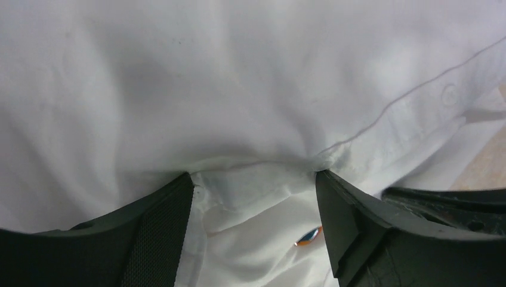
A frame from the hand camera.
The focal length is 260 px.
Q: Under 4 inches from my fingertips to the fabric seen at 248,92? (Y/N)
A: Y
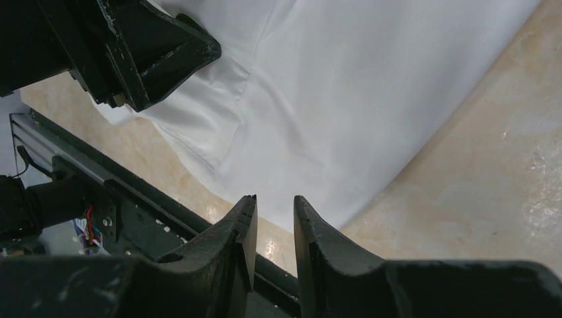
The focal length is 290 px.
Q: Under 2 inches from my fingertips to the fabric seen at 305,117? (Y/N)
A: N
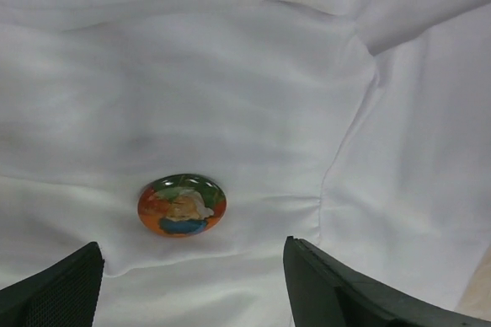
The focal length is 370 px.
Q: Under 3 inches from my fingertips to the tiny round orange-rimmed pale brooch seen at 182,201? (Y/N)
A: Y
